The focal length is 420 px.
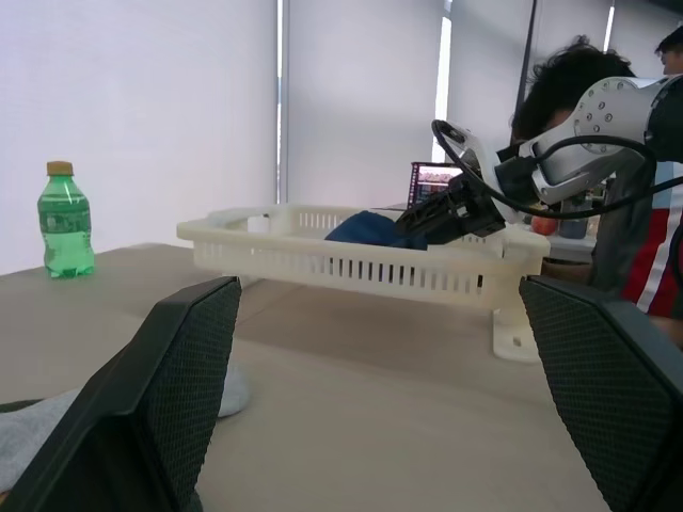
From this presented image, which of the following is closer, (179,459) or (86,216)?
(179,459)

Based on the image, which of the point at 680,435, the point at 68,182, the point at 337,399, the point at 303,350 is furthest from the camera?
the point at 68,182

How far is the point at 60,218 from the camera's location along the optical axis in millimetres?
556

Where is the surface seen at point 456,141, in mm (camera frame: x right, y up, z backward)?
(101, 106, -376)

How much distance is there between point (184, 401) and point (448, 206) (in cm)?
35.1

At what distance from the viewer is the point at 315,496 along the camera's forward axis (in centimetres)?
21.8

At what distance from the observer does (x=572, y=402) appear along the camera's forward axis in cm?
8.1

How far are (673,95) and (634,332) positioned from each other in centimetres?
31.3

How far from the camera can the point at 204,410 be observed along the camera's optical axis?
78 mm

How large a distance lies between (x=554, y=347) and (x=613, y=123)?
0.994 feet

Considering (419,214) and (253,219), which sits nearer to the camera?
(419,214)

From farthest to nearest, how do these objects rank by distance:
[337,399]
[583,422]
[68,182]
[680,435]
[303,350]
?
[68,182] → [303,350] → [337,399] → [583,422] → [680,435]

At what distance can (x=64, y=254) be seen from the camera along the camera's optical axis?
57.7 centimetres

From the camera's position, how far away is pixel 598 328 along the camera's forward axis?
2.85 inches

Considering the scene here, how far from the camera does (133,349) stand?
0.07m

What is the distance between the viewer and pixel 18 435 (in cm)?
22.9

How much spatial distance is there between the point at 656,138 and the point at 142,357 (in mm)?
360

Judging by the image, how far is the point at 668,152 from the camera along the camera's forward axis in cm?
29.6

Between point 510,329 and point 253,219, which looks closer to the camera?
point 510,329

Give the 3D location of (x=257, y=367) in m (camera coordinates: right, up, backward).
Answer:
(-0.075, -0.095, -0.362)

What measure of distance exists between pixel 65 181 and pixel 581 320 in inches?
25.82

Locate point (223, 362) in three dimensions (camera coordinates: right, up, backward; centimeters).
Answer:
(-2.6, -2.3, -9.1)

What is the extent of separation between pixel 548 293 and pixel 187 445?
7.6 cm
